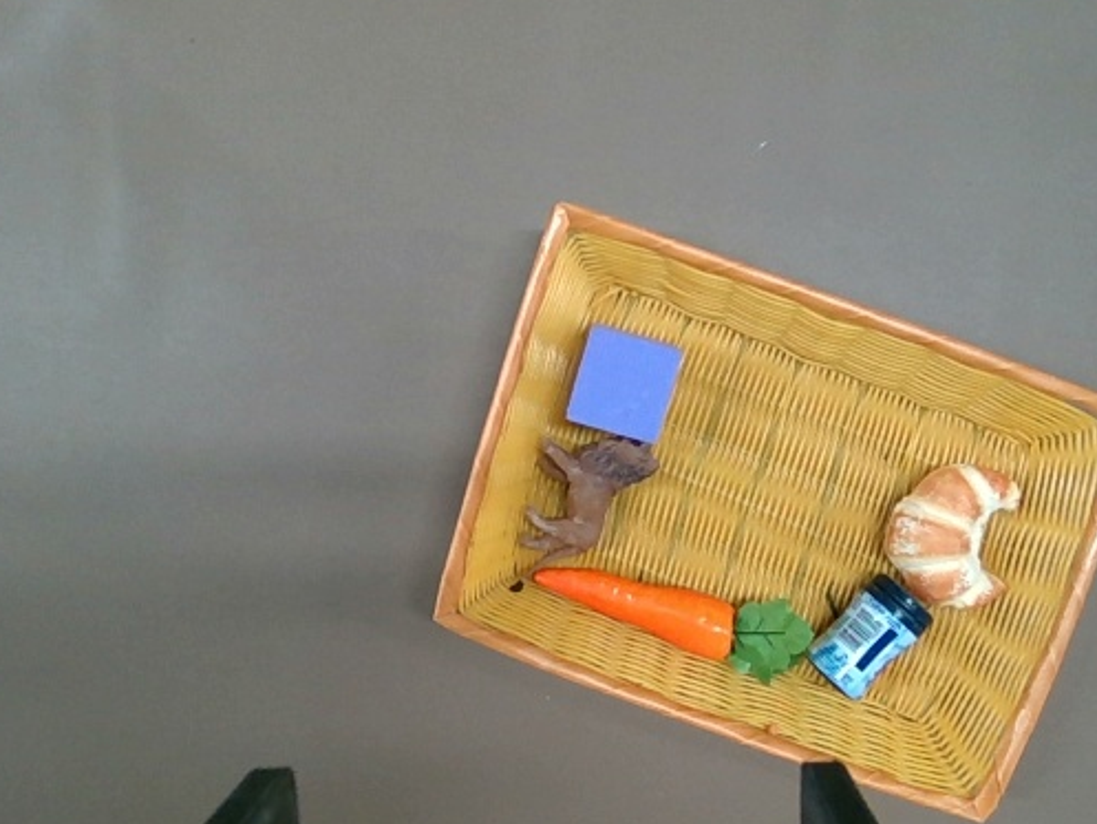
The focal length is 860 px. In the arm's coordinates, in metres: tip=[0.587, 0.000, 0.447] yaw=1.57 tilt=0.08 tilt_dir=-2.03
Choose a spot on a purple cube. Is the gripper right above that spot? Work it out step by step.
Purple cube: pixel (627, 374)
Where the gripper would land: (631, 499)
Offset right in the image: about 0.001 m
Offset up in the image: about 0.085 m
Image right, in the arm's axes = (cos(yaw), sin(yaw)) = (cos(1.57), sin(1.57)) = (0.001, 1.000)
Image up, in the arm's axes = (-sin(yaw), cos(yaw)) = (-1.000, 0.001)
Move = offset right * image right + offset up * image up = 0.001 * (0.001, 1.000) + 0.085 * (-1.000, 0.001) = (-0.085, 0.001) m
New position = tip + move = (0.587, 0.000) + (-0.085, 0.001) = (0.502, 0.001) m
Distance to move = sqrt((-0.085)^2 + 0.001^2) = 0.085 m
Lined up (within 0.02 m)? 0.085 >= 0.02, so no
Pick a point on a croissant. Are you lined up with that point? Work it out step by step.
Croissant: pixel (941, 518)
Where the gripper would land: (631, 499)
Offset right in the image: about 0.200 m
Offset up in the image: about -0.008 m
Image right, in the arm's axes = (cos(yaw), sin(yaw)) = (cos(1.57), sin(1.57)) = (0.001, 1.000)
Image up, in the arm's axes = (-sin(yaw), cos(yaw)) = (-1.000, 0.001)
Move = offset right * image right + offset up * image up = 0.200 * (0.001, 1.000) + (-0.008) * (-1.000, 0.001) = (0.008, 0.200) m
New position = tip + move = (0.587, 0.000) + (0.008, 0.200) = (0.595, 0.200) m
Distance to move = sqrt(0.008^2 + 0.200^2) = 0.200 m
Lined up (within 0.02 m)? 0.200 >= 0.02, so no
